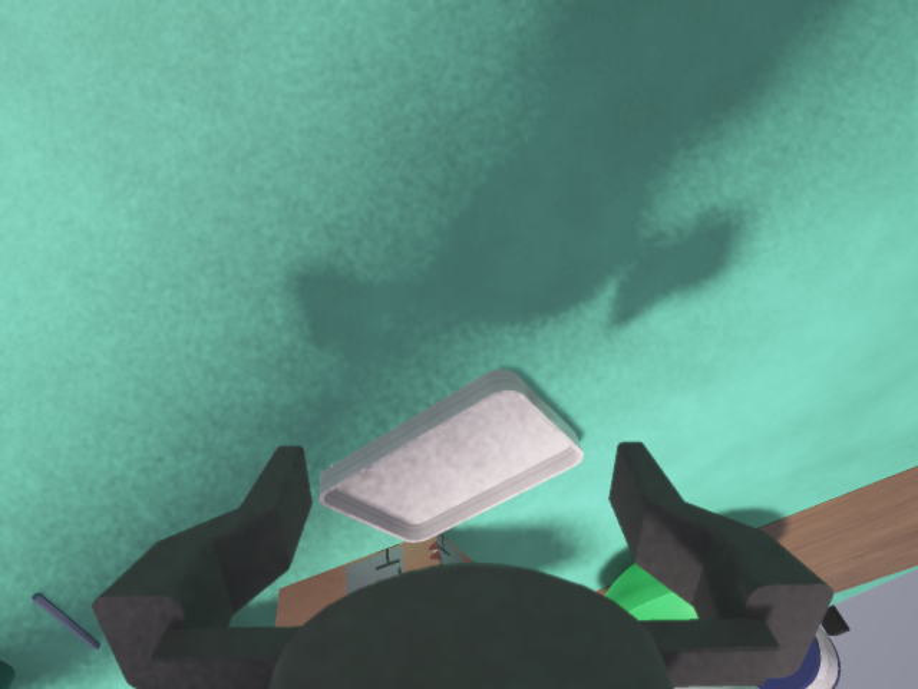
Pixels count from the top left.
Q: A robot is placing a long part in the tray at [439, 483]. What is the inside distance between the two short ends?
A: 0.092 meters.
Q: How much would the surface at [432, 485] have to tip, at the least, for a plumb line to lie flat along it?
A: 90°.
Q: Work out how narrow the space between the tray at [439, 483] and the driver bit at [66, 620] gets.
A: 0.151 meters.
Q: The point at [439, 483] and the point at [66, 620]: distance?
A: 0.206 meters.
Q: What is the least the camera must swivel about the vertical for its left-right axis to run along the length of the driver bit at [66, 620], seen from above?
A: 85°.
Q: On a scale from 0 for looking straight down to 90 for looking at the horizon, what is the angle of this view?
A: 45°.
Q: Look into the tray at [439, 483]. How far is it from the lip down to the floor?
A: 0.008 meters.
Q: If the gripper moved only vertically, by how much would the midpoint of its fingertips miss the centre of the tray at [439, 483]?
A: 0.068 meters.
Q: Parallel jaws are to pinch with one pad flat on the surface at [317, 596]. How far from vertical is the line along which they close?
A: 90°.
